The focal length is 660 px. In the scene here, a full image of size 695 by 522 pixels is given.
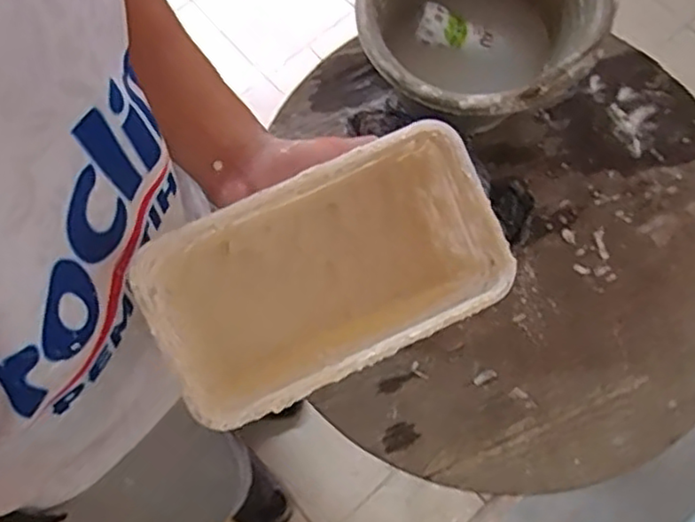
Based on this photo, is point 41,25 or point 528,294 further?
point 528,294

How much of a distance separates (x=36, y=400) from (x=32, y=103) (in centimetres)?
15.7

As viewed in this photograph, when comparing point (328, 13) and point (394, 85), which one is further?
point (328, 13)

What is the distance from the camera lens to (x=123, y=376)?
417 mm

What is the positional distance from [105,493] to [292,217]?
1.042 ft

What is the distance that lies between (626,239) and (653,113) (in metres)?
0.168

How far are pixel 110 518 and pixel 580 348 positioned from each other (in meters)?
0.512

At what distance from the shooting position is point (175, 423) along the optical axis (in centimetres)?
64.5

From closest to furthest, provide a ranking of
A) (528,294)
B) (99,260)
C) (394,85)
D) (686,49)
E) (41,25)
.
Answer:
1. (41,25)
2. (99,260)
3. (394,85)
4. (528,294)
5. (686,49)

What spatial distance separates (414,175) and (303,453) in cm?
108.5

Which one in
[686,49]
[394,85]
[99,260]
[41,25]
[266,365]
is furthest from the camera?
[686,49]

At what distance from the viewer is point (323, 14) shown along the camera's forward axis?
1.683m

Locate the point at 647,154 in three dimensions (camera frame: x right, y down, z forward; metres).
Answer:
(0.356, -0.127, 0.785)

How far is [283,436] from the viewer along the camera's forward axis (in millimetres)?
1433

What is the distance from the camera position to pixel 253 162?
47.3 cm

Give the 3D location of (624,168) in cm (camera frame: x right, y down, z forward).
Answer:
(32.6, -10.9, 77.8)

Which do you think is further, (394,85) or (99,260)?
(394,85)

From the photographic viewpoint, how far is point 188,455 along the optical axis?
0.675 metres

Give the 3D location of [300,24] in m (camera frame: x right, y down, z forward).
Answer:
(-0.120, -0.608, 1.700)

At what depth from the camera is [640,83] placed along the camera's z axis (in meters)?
0.805

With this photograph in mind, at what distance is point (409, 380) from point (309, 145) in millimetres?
337

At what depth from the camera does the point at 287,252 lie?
0.483 m

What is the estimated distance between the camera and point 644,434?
0.697 metres
